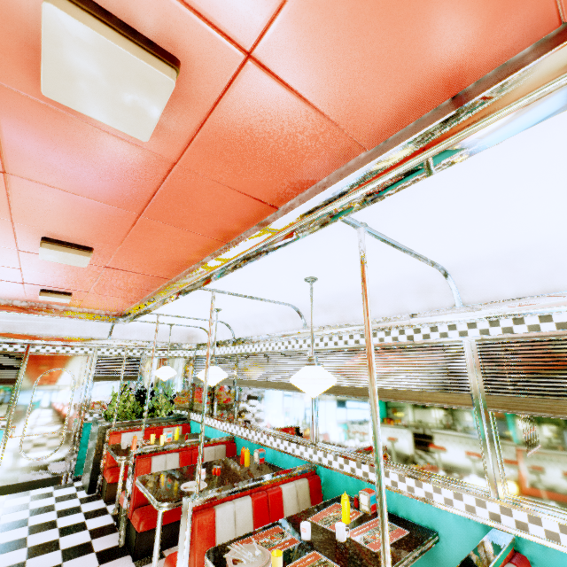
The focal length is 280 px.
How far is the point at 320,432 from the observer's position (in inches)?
144

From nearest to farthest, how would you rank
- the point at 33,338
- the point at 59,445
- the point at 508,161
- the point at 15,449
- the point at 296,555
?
1. the point at 508,161
2. the point at 296,555
3. the point at 33,338
4. the point at 15,449
5. the point at 59,445

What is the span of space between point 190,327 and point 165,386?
74.8 inches

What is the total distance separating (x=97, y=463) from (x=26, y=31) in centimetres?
675

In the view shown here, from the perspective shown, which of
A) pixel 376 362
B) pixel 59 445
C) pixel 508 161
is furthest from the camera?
pixel 59 445

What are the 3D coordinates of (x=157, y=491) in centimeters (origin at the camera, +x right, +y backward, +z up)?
(-143, -321, -235)

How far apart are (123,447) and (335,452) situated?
3.75 m

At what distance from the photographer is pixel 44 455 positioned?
561 centimetres

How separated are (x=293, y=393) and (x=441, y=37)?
408 centimetres

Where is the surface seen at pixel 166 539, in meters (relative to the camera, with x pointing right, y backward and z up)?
(-1.52, -3.69, -3.34)

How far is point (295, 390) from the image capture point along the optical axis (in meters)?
4.06

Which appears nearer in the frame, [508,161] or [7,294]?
[508,161]

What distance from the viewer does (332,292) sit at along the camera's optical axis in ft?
11.0

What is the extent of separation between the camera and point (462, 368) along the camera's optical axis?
102 inches

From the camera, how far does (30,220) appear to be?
6.43 feet

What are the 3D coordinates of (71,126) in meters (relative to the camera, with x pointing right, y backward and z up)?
(-0.91, -1.21, 0.67)

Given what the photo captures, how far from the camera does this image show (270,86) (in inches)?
40.1

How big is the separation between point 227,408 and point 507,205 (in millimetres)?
5383

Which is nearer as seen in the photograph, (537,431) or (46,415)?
(537,431)

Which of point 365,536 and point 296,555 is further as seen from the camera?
point 365,536

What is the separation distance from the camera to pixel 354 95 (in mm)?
1054

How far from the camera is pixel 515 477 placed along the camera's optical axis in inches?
85.4

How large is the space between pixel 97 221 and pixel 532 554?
386cm
